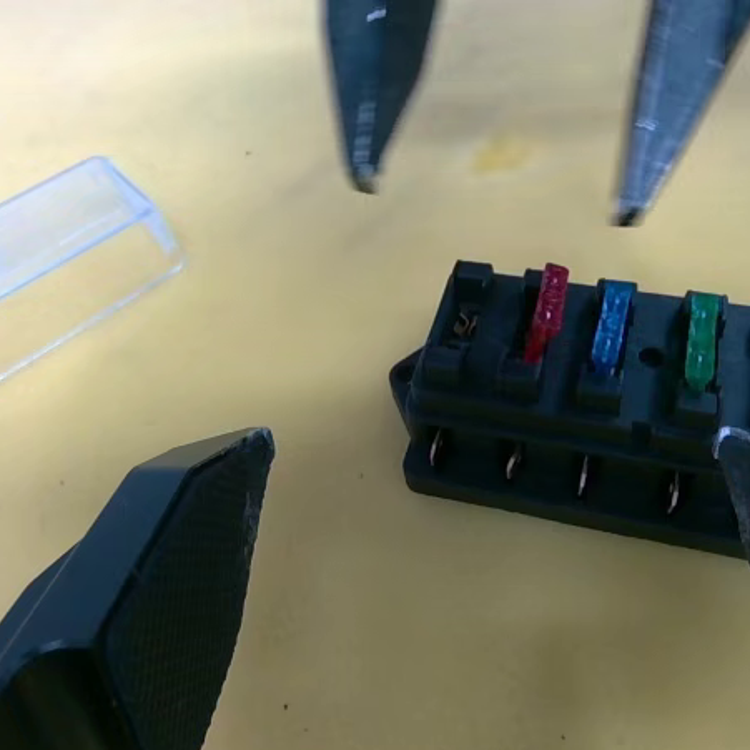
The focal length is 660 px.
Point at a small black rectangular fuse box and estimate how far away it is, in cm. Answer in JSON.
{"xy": [571, 436], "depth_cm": 12.8}
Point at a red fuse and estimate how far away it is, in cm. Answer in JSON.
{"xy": [544, 325], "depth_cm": 13.0}
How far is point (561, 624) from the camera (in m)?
0.128
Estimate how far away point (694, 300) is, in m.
0.129
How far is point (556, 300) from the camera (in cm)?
13.3
